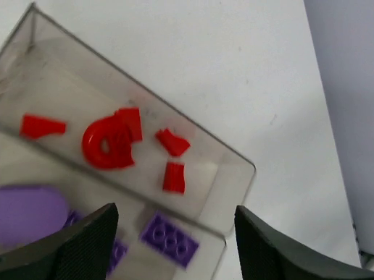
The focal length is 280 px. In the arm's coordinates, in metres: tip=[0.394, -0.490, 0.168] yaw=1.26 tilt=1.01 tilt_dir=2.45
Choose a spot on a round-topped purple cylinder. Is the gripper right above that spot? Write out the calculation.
Round-topped purple cylinder: pixel (16, 211)
Going straight down, the gripper lands at: (108, 196)
Offset right in the image ≈ -0.073 m
Offset up in the image ≈ -0.008 m
Image right, in the arm's axes = (cos(yaw), sin(yaw)) = (cos(1.26), sin(1.26)) = (0.306, 0.952)
Image up, in the arm's axes = (-sin(yaw), cos(yaw)) = (-0.952, 0.306)
Move = offset right × image right + offset up × image up = -0.073 × (0.306, 0.952) + (-0.008) × (-0.952, 0.306) = (-0.015, -0.072) m
New position = tip + move = (0.394, -0.490) + (-0.015, -0.072) = (0.379, -0.562) m
Length of the move = √((-0.015)² + (-0.072)²) = 0.074 m
Lined up (within 0.02 m)? 0.074 ≥ 0.02, so no
